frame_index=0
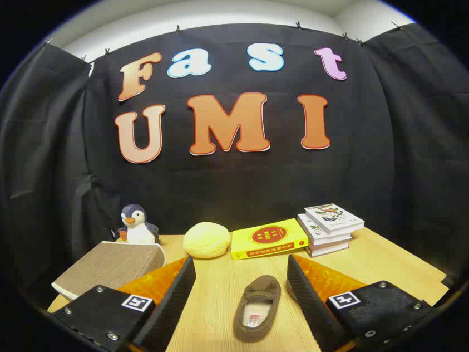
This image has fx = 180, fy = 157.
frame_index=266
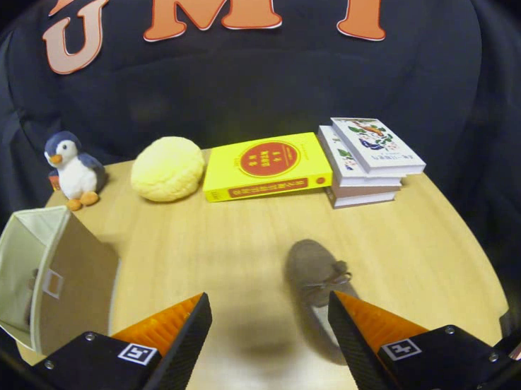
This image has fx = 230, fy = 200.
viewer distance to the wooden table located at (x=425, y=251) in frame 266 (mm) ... 371
